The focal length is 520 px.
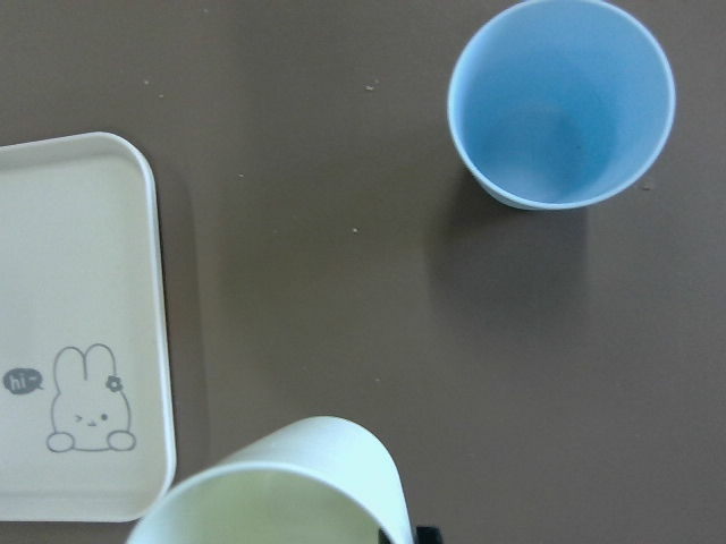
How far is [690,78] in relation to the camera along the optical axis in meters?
0.255

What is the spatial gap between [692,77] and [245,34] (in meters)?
0.235

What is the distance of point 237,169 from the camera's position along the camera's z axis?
297 mm

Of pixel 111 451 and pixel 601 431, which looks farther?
pixel 111 451

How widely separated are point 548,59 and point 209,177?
18.8 cm

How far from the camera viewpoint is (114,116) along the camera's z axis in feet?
1.026

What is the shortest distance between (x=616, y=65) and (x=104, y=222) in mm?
278

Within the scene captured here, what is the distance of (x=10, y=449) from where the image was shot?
0.320 m

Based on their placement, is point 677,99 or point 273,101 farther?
point 273,101

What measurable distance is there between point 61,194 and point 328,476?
26.3 cm

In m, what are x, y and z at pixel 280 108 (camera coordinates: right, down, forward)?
(-0.047, -0.091, 0.293)

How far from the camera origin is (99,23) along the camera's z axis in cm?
31.6

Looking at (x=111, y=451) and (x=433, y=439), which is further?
(x=111, y=451)

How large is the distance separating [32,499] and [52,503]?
0.015 metres

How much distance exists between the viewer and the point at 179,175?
0.997 ft

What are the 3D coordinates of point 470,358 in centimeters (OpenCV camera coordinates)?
(5.5, 4.6, 27.1)

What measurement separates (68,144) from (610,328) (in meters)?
0.319

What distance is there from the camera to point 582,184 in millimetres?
254

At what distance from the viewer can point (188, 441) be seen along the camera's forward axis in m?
0.299

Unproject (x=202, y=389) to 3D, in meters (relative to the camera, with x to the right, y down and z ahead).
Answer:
(-0.092, 0.068, 0.299)

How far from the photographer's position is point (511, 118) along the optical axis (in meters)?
0.267
